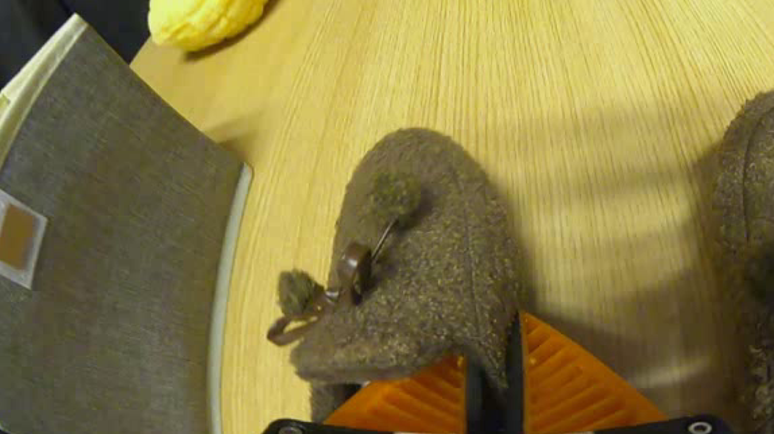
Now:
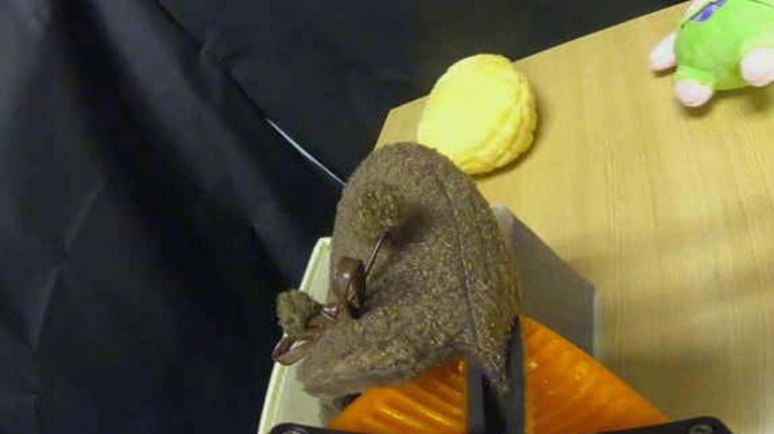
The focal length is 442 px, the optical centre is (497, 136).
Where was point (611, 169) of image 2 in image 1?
[318, 39]
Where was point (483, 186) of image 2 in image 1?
[206, 67]
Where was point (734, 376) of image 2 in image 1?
hidden
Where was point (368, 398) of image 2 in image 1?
on the gripper
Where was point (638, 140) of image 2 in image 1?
[357, 10]
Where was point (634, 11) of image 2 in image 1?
out of view
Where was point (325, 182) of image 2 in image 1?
hidden
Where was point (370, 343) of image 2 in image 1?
on the gripper
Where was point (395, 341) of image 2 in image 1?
on the gripper
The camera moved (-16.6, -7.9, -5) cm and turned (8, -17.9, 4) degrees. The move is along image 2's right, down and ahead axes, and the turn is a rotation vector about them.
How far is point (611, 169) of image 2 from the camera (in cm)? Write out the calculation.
Match in image 1: (318, 39)
Lens distortion: too large to triangulate
Estimated depth ~ 46.3 cm
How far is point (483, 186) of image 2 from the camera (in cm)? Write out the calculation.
Match in image 1: (206, 67)
Lens distortion: too large to triangulate
Estimated depth ~ 55.1 cm
